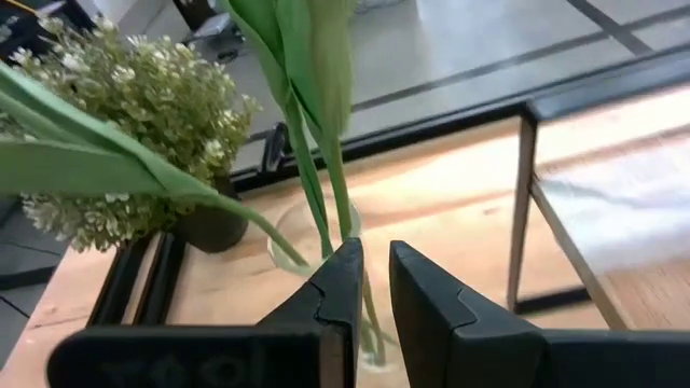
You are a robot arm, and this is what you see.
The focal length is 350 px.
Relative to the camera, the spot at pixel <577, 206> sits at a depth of 12.8 centimeters.
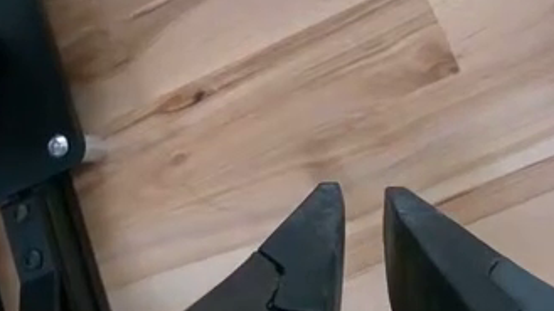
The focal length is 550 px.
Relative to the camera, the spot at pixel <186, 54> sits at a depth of 25.0 centimeters.
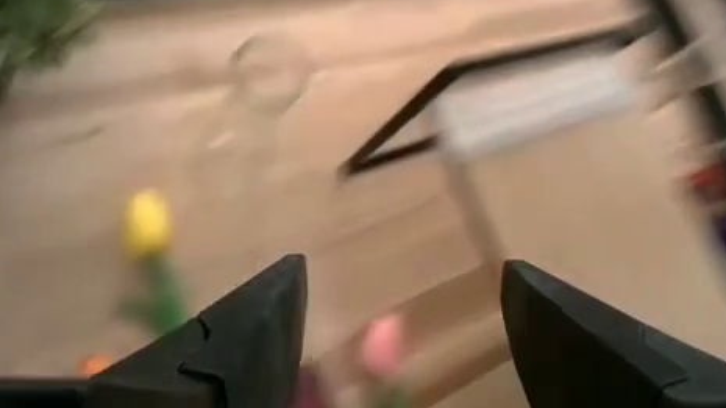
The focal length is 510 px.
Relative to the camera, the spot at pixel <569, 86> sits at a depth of 37.1 centimeters.
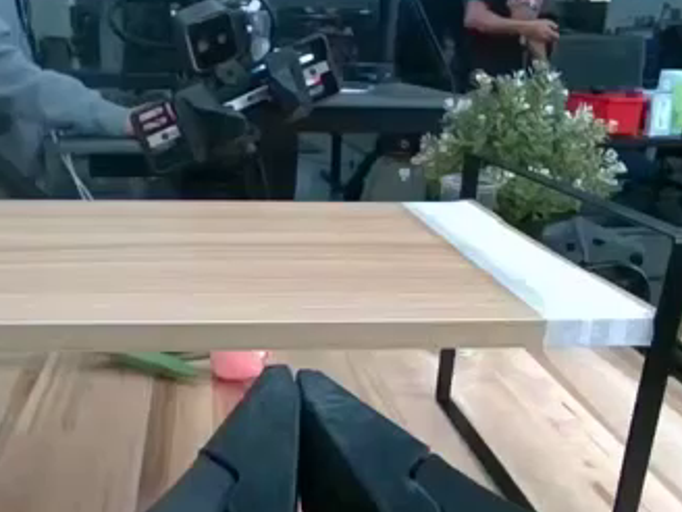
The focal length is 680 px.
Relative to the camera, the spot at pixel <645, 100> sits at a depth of 239.8 centimeters.
